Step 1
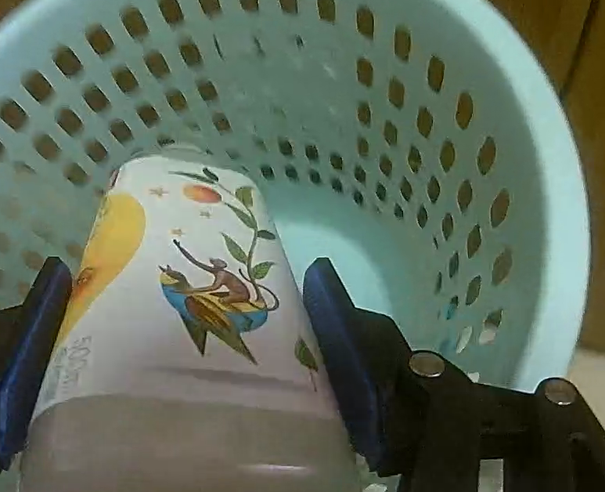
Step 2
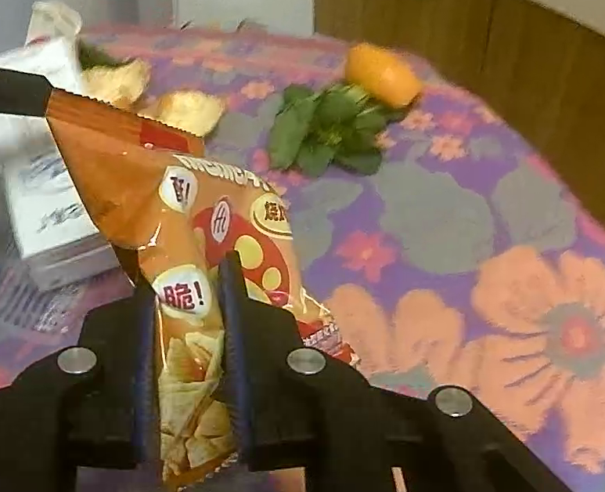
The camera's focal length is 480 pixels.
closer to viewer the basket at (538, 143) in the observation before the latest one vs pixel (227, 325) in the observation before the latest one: pixel (227, 325) in the observation before the latest one
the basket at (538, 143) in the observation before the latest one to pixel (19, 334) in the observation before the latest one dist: 14.1 centimetres
